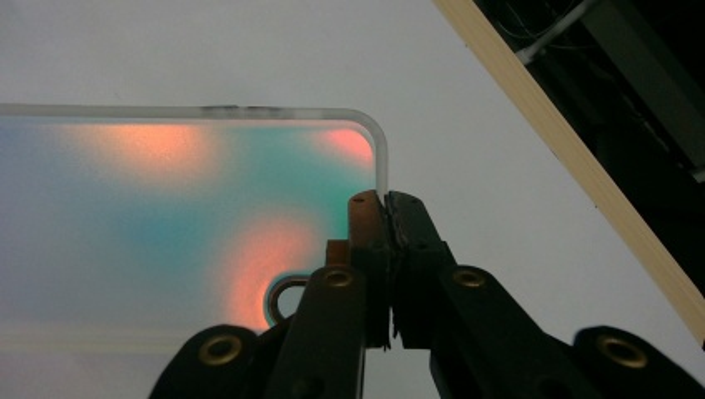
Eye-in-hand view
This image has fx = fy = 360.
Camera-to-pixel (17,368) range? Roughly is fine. Pixel (17,368) appears at a camera distance of 15 cm.
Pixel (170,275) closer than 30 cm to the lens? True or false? True
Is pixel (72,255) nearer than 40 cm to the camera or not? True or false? True
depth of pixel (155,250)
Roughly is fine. From where the picture was taken, pixel (155,250) is about 17 cm away.
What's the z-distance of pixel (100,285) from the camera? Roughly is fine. Pixel (100,285) sits 17 cm from the camera.
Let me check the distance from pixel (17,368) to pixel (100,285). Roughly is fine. Taking depth into account, pixel (17,368) and pixel (100,285) are 4 cm apart.
